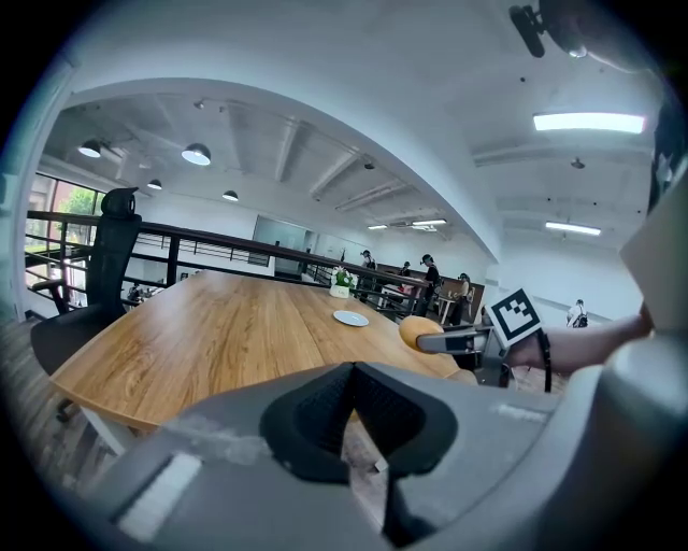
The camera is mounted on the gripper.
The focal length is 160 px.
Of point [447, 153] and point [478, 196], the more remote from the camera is point [478, 196].
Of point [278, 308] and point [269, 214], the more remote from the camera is point [269, 214].
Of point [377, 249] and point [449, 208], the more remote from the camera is point [377, 249].
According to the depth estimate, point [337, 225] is 5.8 metres from the camera.
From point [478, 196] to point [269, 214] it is 5.8 metres.
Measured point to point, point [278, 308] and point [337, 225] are 5.6 metres apart.
